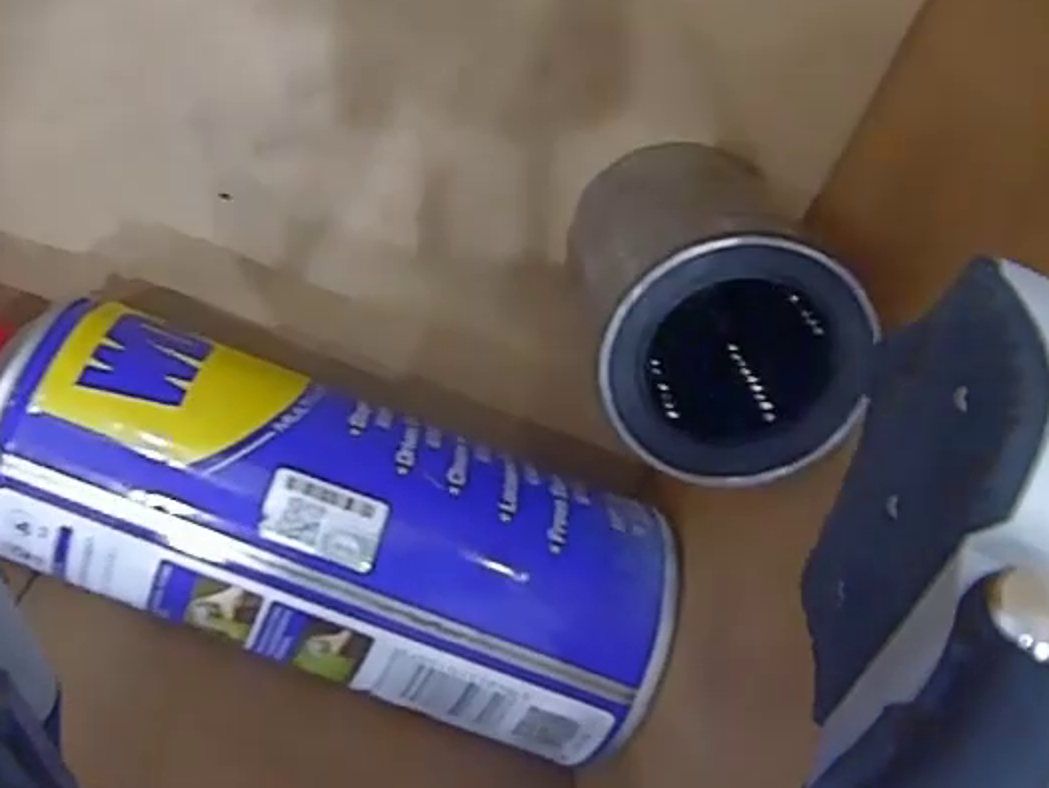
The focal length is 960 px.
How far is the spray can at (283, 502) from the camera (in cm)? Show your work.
Physical size ~ 6.1 cm
Edges: (232, 640), (328, 386)
Apparent size = sqrt((328 - 232)**2 + (640 - 386)**2) = 272 px
Distance = focal length * physical size / apparent size = 960 * 6.1 / 272 = 21.5 cm
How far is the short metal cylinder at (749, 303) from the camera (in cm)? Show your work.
Physical size ~ 4.8 cm
Edges: (600, 338), (855, 280)
Apparent size = sqrt((855 - 600)**2 + (338 - 280)**2) = 262 px
Distance = focal length * physical size / apparent size = 960 * 4.8 / 262 = 17.6 cm
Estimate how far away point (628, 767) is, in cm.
22.0
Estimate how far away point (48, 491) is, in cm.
20.6
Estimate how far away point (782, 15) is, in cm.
22.0
